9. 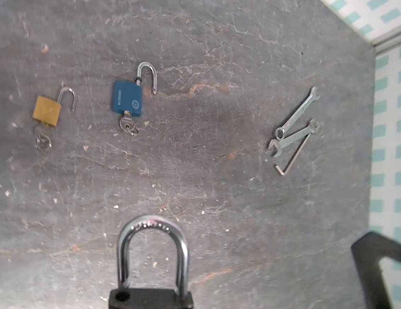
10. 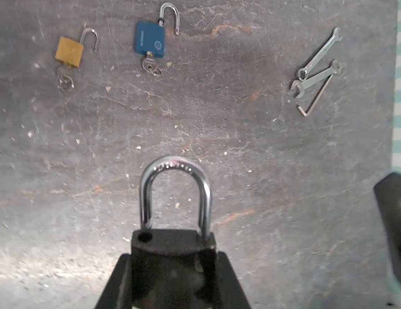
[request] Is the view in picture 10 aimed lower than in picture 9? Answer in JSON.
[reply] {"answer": "yes"}
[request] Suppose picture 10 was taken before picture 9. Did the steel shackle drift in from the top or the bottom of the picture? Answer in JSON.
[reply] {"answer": "the top"}
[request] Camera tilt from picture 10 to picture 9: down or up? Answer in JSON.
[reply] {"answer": "up"}
